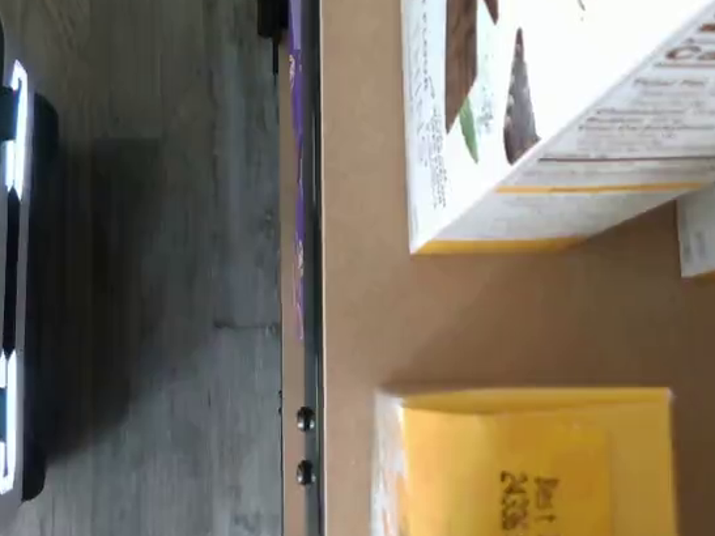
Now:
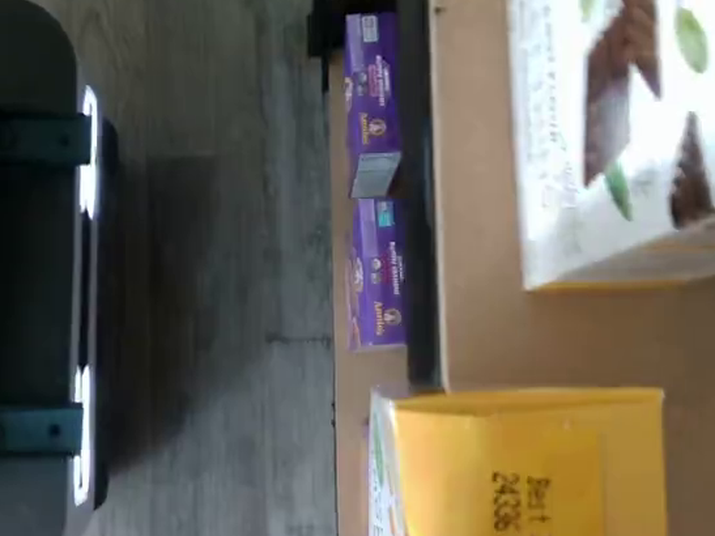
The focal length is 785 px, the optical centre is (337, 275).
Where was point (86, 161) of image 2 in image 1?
[11, 137]
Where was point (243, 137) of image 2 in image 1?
[191, 119]
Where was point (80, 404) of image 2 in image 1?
[3, 389]
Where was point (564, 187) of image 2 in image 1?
[432, 136]
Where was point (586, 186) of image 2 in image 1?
[447, 131]
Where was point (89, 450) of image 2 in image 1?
[15, 437]
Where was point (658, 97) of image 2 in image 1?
[495, 19]
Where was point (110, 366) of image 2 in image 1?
[47, 353]
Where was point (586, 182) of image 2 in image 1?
[447, 126]
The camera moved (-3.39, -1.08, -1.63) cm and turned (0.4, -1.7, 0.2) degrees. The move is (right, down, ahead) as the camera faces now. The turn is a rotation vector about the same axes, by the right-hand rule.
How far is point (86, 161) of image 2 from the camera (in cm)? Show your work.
In image 1: (11, 137)
Lens distortion: small
Without the rotation = (11, 137) rotated by (-0.4, 1.7, -0.2) degrees = (38, 145)
Parallax in x = 38 - 86 = -48 px
Pixels from centre = 38 - 337 = -299 px
Depth = (focal length * move right - pixels from centre * move ahead) / parallax = (785 * (-3.39) - (-299) * (-1.63)) / (-48) = (-2661.15 - 487.37) / (-48) = -3148.52 / (-48) = 65.6 cm
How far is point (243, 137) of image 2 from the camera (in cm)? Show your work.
In image 1: (191, 119)
Lens distortion: small
Without the rotation = (191, 119) rotated by (-0.4, 1.7, -0.2) degrees = (215, 126)
Parallax in x = 215 - 243 = -28 px
Pixels from centre = 215 - 337 = -122 px
Depth = (focal length * move right - pixels from centre * move ahead) / parallax = (785 * (-3.39) - (-122) * (-1.63)) / (-28) = (-2661.15 - 198.86) / (-28) = -2860.01 / (-28) = 102.1 cm
